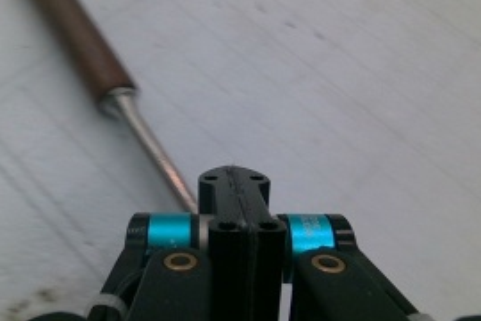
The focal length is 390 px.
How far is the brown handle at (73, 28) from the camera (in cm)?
15.2
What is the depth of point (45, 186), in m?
0.134
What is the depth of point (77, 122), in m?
0.146
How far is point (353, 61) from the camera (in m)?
0.174
